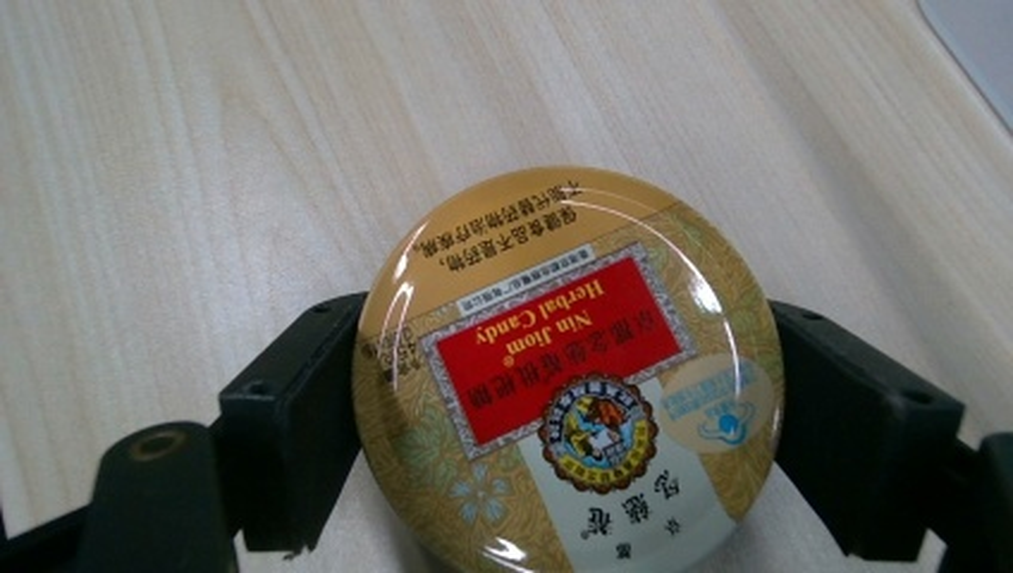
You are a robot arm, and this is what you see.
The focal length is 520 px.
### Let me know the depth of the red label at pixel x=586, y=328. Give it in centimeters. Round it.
Approx. 8 centimeters.

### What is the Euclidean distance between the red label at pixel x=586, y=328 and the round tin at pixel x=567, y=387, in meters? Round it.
Approx. 0.01 meters.

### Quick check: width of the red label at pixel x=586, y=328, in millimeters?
Approx. 13 millimeters.

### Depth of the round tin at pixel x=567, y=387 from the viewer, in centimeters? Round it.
Approx. 8 centimeters.

